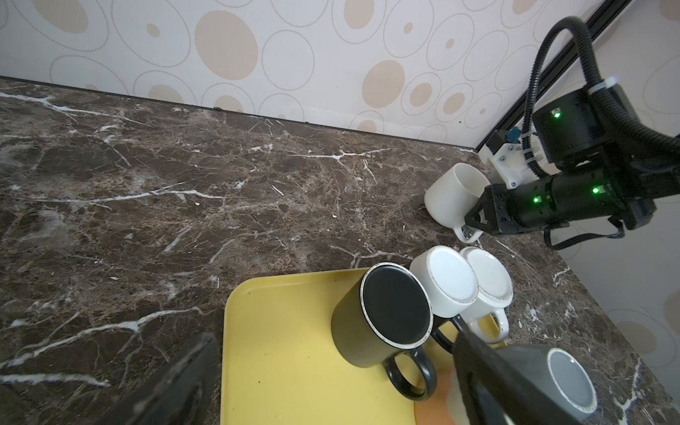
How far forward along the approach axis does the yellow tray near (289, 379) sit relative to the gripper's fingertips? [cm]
~9.1 cm.

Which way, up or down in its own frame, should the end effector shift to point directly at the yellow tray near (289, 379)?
Down.

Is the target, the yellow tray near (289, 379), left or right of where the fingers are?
Left.

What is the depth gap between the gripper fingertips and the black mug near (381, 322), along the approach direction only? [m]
~0.092 m.

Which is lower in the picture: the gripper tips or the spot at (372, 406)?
The spot at (372, 406).

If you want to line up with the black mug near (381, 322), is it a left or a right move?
Right.

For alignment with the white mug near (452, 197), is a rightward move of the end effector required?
Yes.

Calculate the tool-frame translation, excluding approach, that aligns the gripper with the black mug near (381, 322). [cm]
4.3 cm to the right / 9.4 cm down.

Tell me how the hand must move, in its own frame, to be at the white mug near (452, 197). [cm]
20.9 cm to the right / 7.7 cm down / 32.5 cm forward.

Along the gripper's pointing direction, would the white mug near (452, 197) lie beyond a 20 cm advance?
Yes.

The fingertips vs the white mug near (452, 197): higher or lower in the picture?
Lower.

